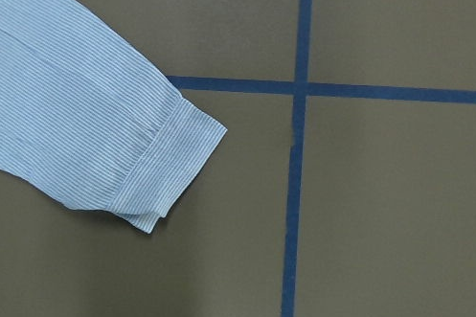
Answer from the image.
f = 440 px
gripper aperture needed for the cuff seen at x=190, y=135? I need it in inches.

1.6 inches.

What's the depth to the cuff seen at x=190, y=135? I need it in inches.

13.6 inches.

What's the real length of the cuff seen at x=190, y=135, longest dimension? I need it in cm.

10.2 centimetres.

